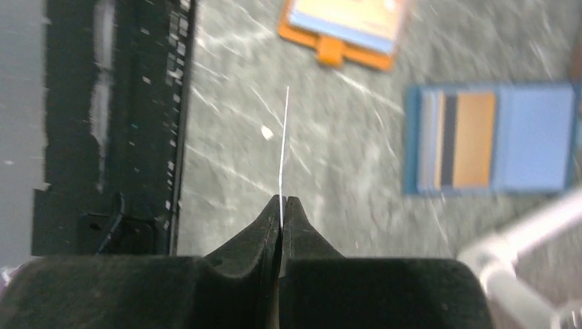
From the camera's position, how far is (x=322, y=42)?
270mm

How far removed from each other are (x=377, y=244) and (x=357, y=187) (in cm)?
6.3

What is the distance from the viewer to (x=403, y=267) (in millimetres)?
32

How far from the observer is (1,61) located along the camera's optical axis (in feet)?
0.91

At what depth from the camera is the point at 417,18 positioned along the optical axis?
282 millimetres

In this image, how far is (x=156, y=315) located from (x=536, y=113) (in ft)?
1.15

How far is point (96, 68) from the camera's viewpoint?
0.914 feet

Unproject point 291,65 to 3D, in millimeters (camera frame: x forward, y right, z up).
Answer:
(286, 0, 88)

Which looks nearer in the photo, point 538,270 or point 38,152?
point 38,152

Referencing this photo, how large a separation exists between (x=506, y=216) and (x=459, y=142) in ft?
0.33

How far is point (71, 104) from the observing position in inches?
11.16

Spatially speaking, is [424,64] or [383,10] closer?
[383,10]

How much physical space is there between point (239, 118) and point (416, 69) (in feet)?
0.55

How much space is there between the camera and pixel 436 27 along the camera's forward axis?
0.28 meters

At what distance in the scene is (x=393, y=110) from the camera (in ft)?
0.97

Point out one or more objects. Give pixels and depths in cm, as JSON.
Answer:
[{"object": "card", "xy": [283, 139], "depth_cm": 29.8}]

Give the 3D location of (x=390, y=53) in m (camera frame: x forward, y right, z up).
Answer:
(0.274, 0.086, 0.095)

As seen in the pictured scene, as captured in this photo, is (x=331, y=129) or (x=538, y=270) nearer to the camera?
(x=331, y=129)
